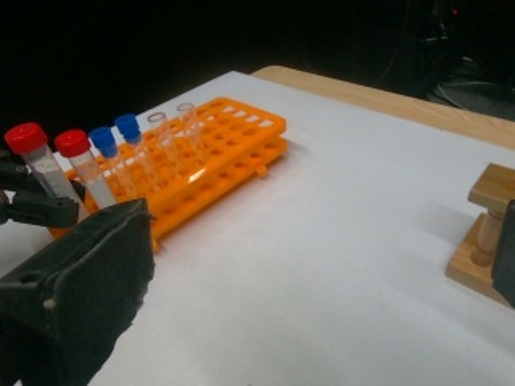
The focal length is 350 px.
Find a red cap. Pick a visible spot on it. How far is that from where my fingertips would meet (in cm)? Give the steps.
Where the fingertips would meet: at (313, 219), depth ≈ 11.2 cm
Red cap: at (24, 137), depth ≈ 22.3 cm
Ahead = object depth - fingertip depth = 22.3 - 11.2 = 11.1 cm
Right of the fingertips ≈ -17.6 cm
Down from the fingertips ≈ -4.4 cm
Distance = sqrt(ahead^2 + right^2 + down^2) = sqrt(11.1^2 + (-17.6)^2 + (-4.4)^2) = 21.3 cm
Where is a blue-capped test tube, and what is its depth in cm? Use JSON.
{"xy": [102, 139], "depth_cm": 25.8}
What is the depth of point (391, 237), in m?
0.298
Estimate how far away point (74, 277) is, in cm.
6.0
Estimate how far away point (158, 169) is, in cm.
33.8
